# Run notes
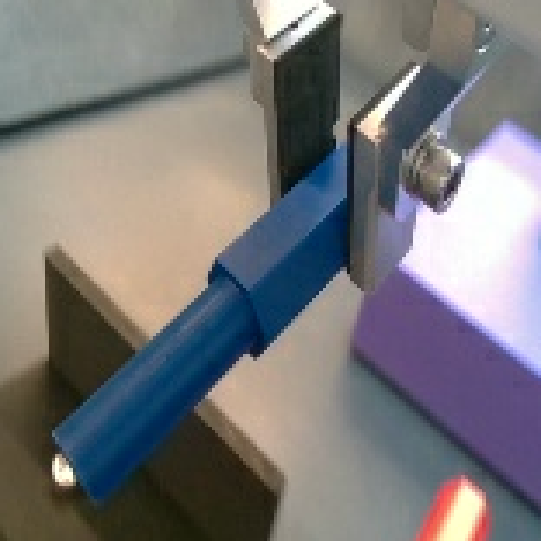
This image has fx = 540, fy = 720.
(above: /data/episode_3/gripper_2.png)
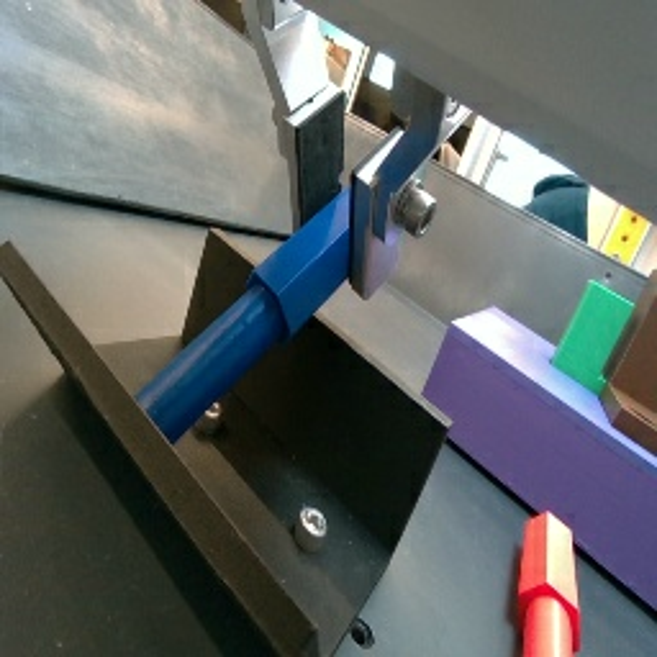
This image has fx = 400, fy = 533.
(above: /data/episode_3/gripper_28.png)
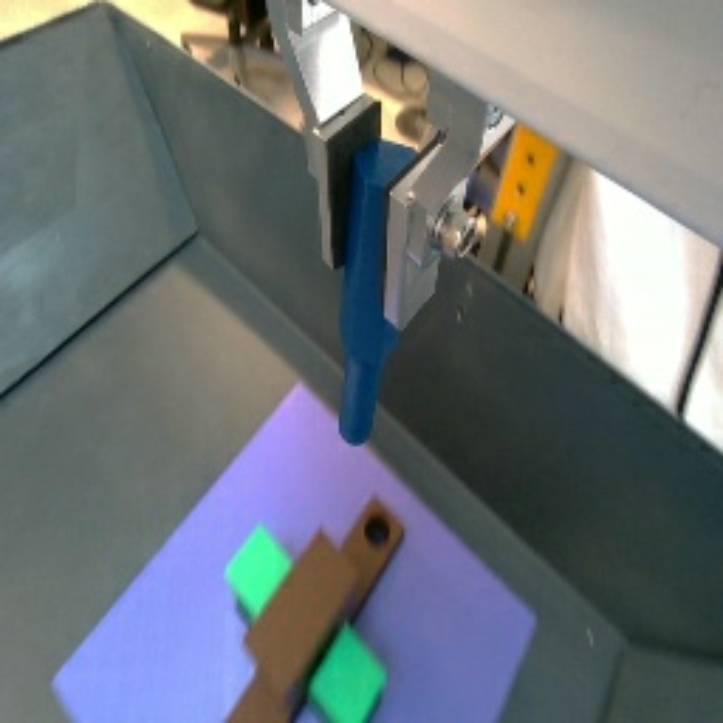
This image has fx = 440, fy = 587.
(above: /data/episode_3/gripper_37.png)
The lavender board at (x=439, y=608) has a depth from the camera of 0.308 meters.
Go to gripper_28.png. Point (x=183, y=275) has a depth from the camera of 0.268 meters.
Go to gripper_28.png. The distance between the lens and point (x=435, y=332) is 0.493 meters.
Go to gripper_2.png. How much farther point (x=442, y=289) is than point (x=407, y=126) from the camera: 0.138 meters.
